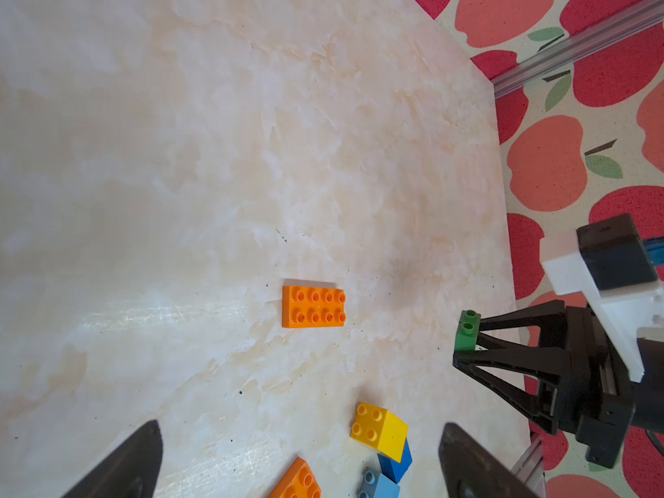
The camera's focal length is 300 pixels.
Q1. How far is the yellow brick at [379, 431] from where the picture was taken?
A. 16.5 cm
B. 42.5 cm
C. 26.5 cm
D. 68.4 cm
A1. C

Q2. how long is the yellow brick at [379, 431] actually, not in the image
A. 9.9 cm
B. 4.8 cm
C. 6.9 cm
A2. B

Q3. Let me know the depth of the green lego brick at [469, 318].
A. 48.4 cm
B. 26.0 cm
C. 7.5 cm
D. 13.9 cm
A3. B

